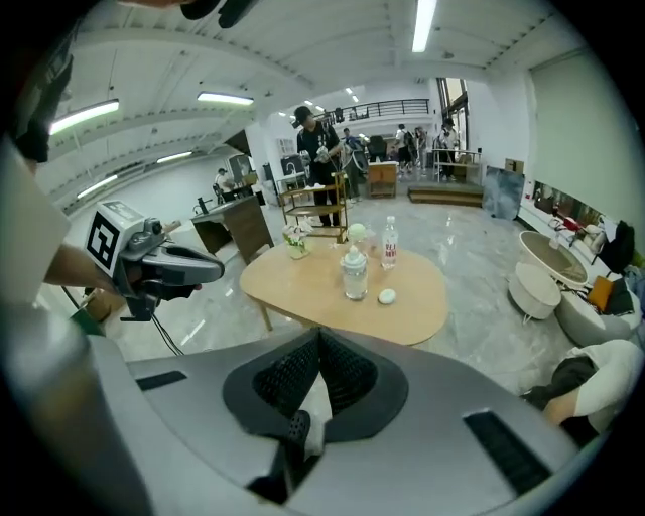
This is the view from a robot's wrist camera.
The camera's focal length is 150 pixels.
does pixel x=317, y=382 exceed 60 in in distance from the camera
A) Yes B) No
B

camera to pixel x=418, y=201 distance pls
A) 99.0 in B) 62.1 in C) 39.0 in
A

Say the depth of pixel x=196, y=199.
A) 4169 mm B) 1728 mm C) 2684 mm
A

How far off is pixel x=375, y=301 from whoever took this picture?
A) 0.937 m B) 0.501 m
B

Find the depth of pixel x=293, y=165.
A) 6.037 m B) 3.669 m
B

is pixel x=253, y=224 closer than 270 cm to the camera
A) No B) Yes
B

